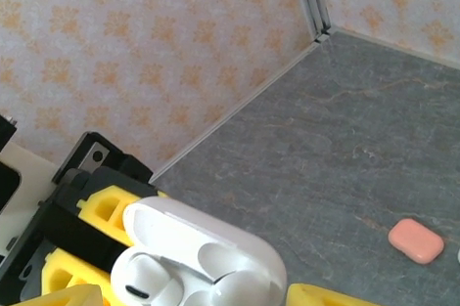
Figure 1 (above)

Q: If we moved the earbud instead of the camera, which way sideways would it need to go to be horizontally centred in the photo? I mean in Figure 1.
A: right
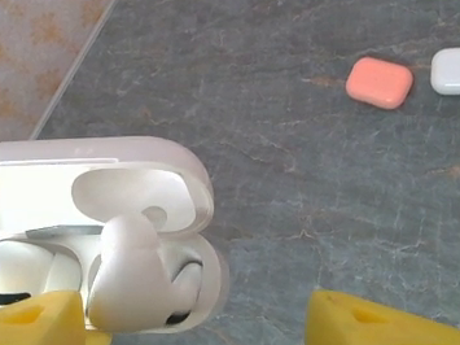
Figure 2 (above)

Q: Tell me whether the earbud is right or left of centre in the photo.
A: left
